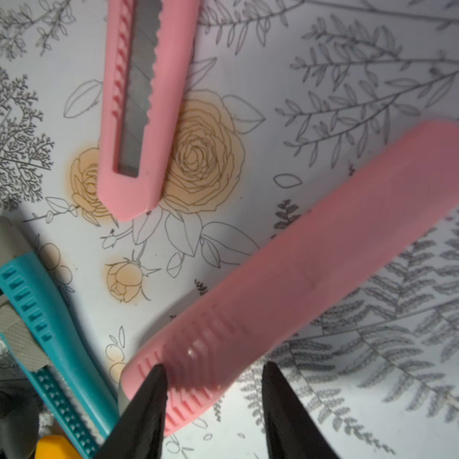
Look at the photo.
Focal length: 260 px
Input: I'm the arm. In my wrist camera, how far is the pink art knife seen at (318, 269) above or below where I'm pointing?
Output: up 0.043 m
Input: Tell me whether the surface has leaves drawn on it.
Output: Yes, it does.
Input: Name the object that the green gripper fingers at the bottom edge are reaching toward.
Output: The fingers are black, not green; they're by a pink tool.
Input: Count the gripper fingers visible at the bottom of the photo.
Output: Two.
Input: Should you shift left or right to be lined up with the pink art knife seen at (318, 269)?
Output: right
